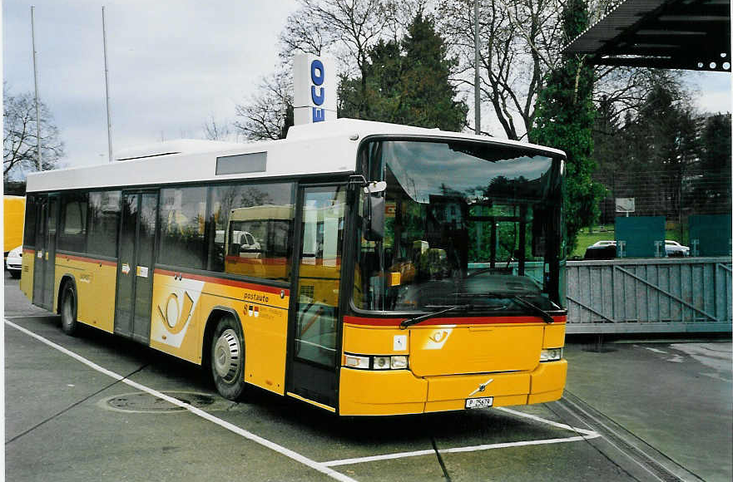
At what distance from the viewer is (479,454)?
23.3 ft

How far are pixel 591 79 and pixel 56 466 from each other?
23.8 metres

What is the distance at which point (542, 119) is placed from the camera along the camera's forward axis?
26493 mm

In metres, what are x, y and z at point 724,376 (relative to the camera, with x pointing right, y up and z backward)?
(5.13, -1.94, -11.63)

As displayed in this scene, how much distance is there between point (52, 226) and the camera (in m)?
14.5

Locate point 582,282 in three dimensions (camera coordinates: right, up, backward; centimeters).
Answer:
(376, -72, -1409)

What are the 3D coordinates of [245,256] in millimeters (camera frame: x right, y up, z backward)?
(-1316, -167, -8771)

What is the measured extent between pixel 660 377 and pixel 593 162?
50.6 ft

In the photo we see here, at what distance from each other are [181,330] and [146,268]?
4.76 feet

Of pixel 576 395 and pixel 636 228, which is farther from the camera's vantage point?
pixel 636 228

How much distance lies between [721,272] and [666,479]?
28.1 ft

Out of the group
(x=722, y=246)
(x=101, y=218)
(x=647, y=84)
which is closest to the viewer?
(x=101, y=218)

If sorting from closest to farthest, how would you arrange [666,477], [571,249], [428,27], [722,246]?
[666,477] → [722,246] → [571,249] → [428,27]

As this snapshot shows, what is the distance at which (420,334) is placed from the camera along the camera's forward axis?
22.7 ft

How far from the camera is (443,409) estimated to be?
706cm

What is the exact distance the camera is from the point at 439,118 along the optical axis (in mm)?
43694

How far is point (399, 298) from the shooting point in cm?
691

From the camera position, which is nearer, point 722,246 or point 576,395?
point 576,395

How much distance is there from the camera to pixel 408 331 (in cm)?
688

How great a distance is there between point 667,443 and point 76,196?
391 inches

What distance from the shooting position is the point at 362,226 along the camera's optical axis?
6.95 metres

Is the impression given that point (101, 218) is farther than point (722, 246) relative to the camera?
No

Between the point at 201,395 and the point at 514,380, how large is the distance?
12.3ft
